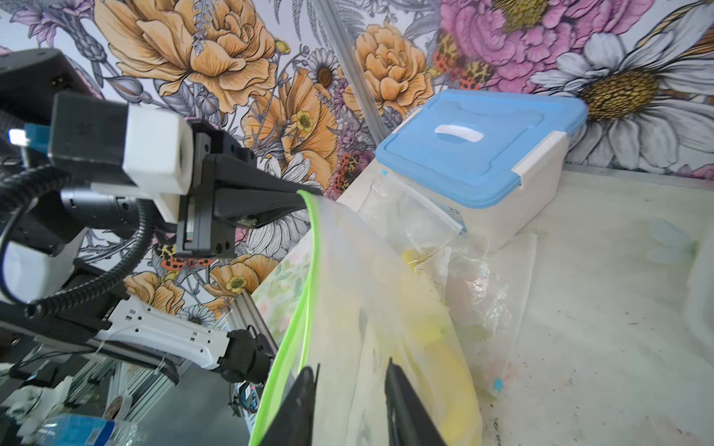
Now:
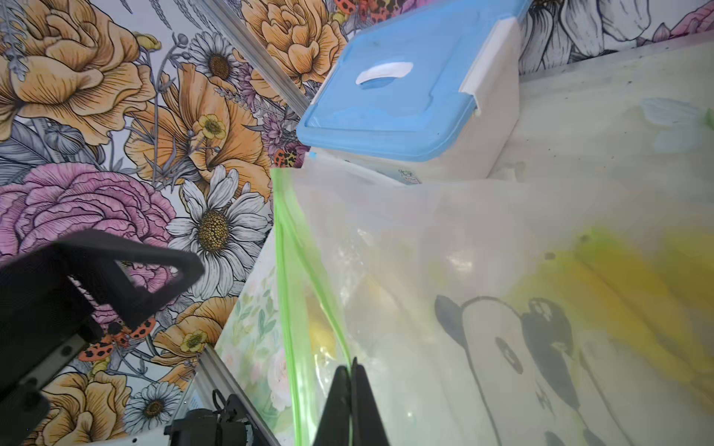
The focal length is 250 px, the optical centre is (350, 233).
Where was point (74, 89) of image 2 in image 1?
[225, 69]
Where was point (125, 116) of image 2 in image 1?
[249, 97]
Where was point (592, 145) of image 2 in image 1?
[603, 238]
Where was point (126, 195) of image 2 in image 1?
hidden
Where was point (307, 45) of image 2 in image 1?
[399, 81]
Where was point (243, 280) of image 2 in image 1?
[287, 249]
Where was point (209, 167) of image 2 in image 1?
[292, 152]
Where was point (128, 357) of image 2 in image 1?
[190, 277]
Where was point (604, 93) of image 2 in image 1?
[626, 202]
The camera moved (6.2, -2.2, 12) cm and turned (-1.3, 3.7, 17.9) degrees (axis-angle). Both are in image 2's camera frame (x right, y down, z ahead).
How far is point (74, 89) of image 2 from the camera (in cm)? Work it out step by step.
Same point in image 1: (225, 69)
Lens distortion: small, but non-square pixels can throw off triangulation
Depth by eye ≈ 46.5 cm
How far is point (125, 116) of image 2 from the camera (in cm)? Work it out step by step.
Same point in image 1: (249, 97)
Lens distortion: small, but non-square pixels can throw off triangulation
Depth by eye ≈ 51.8 cm
